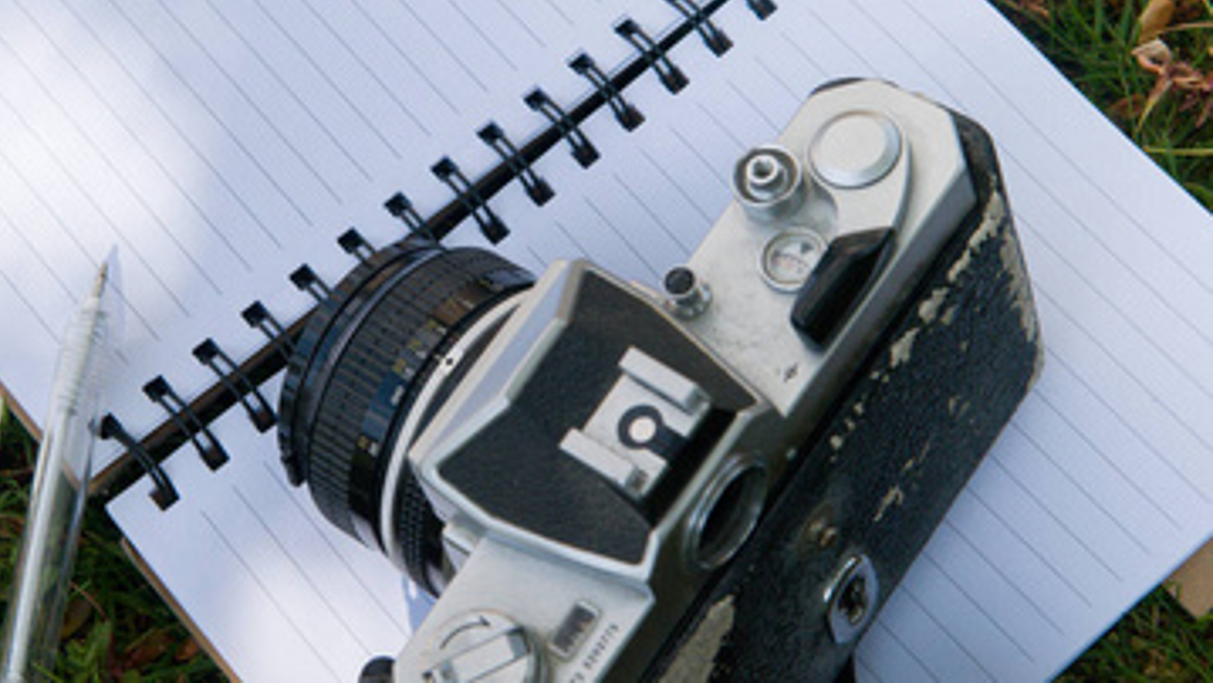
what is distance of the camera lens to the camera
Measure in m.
0.479 meters
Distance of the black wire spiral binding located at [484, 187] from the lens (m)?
0.539 meters
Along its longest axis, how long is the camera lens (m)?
0.059 meters
